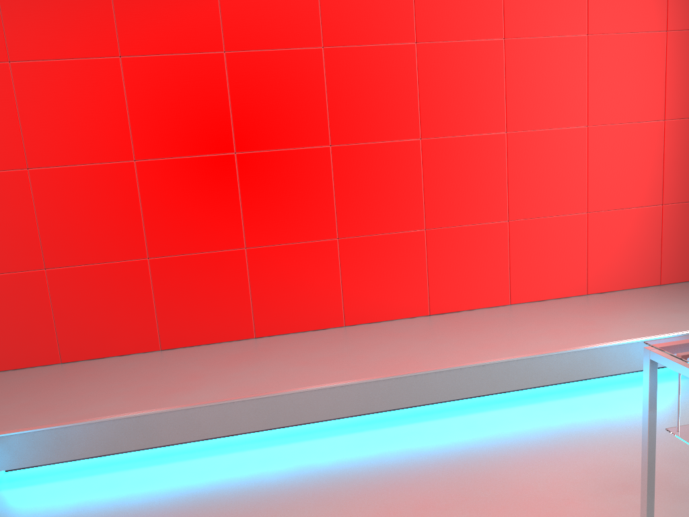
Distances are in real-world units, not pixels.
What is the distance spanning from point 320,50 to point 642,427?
2311 millimetres

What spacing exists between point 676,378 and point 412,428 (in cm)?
138

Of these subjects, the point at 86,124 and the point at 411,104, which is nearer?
the point at 86,124

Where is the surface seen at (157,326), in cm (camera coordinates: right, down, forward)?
(-99, 36, 315)

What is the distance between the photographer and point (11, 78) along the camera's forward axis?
2821mm

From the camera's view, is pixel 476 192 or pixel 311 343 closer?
pixel 311 343

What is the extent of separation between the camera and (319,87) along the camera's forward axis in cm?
310

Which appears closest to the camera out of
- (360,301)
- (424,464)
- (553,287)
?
(424,464)

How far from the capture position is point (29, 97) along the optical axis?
2.85 meters

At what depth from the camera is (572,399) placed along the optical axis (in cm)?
280

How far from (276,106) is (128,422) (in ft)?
5.49

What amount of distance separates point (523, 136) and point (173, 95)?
1904mm

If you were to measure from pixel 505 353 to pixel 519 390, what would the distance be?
308 millimetres

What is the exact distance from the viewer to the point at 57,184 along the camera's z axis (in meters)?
2.94

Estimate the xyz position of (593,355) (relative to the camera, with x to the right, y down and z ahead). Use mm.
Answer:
(1154, 450, 2762)

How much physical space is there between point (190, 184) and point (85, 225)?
557 millimetres

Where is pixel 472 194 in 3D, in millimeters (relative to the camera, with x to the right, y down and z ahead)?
(718, -358, 3361)

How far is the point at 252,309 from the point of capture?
3.23 m

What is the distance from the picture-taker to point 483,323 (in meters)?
3.22

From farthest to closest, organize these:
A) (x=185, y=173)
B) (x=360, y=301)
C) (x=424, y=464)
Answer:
(x=360, y=301), (x=185, y=173), (x=424, y=464)

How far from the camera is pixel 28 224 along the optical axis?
294cm

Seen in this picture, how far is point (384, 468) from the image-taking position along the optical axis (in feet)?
7.64

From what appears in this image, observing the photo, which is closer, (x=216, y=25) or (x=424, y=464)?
(x=424, y=464)
